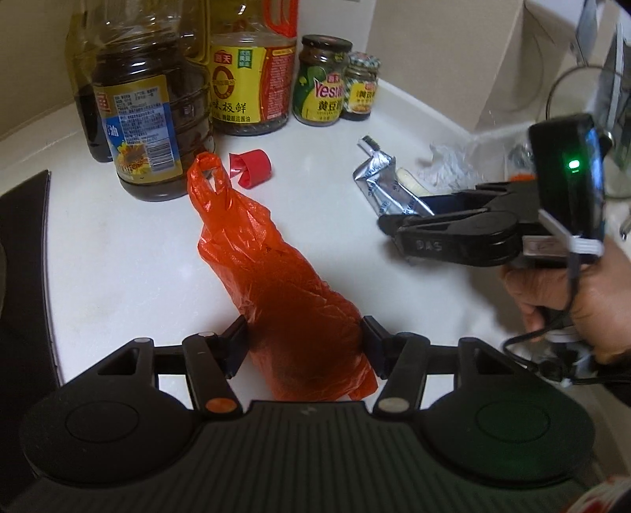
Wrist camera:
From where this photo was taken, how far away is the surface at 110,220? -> 24.3 cm.
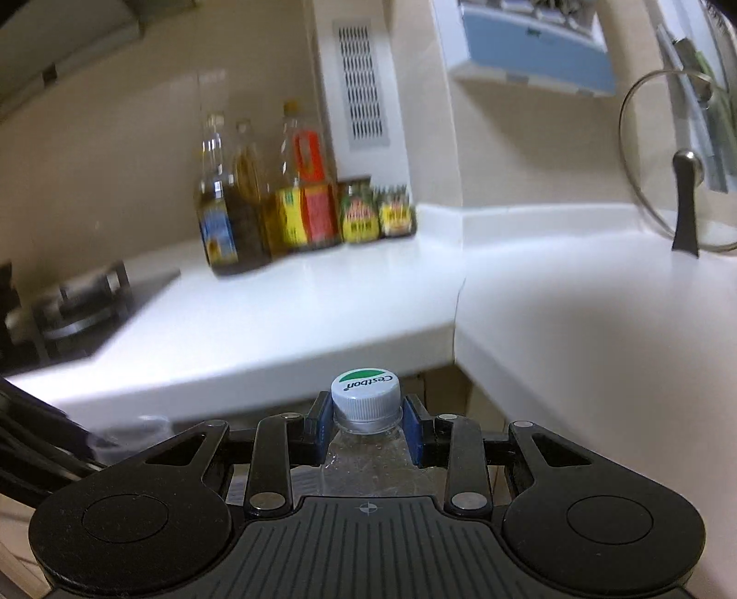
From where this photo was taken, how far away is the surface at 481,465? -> 7.1 cm.
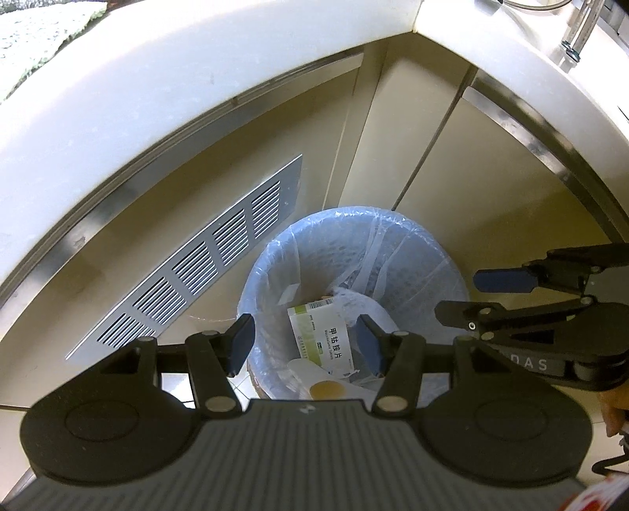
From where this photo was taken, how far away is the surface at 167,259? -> 17.5 cm.
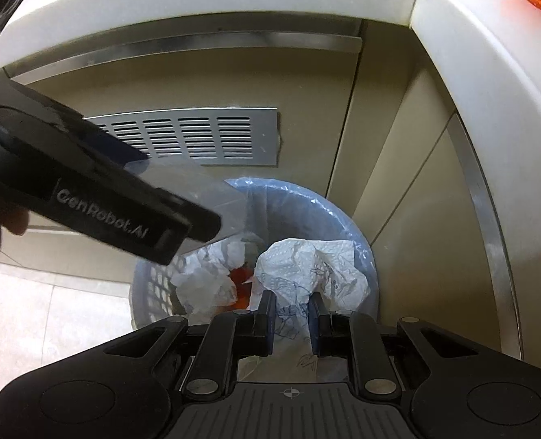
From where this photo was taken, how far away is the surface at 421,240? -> 18.7 cm.
